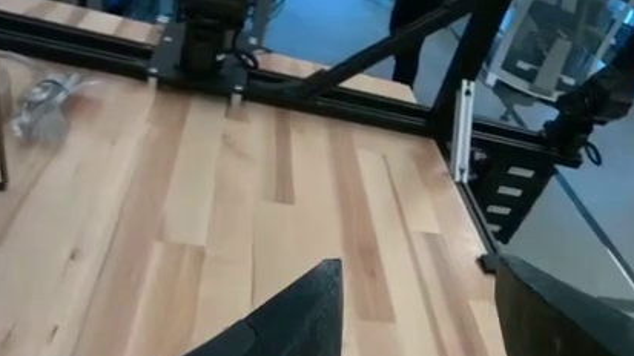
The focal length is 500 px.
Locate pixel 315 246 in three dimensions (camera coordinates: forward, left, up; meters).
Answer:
(0.514, 0.000, -0.070)

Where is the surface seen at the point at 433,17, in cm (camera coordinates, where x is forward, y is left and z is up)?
(66.8, -16.0, 21.8)

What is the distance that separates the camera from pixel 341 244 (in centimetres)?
52.5

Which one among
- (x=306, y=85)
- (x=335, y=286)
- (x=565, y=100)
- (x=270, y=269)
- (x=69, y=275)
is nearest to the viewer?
(x=335, y=286)

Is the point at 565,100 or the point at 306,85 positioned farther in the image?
the point at 565,100

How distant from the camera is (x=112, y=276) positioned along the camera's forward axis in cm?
42.5

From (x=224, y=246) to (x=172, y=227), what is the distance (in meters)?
0.05

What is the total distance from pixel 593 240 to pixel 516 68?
940 mm

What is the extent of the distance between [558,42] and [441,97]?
1.87m

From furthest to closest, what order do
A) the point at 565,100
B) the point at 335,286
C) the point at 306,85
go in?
the point at 565,100
the point at 306,85
the point at 335,286

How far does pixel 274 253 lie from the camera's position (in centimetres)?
49.2

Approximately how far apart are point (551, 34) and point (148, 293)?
2.38m

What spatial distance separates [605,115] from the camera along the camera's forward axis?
752 millimetres

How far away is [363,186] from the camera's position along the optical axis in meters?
0.62

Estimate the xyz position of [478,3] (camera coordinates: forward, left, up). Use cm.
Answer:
(66.2, -22.1, 23.8)

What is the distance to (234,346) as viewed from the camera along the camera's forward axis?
68 millimetres

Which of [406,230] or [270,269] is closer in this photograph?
[270,269]

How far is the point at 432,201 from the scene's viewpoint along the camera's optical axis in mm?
637

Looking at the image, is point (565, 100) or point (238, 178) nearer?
point (238, 178)

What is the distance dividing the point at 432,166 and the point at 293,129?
8.08 inches

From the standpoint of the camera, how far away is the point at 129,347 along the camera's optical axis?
0.38 meters

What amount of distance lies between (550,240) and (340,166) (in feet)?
6.20

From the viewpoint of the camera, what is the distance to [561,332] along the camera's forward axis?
7.1cm
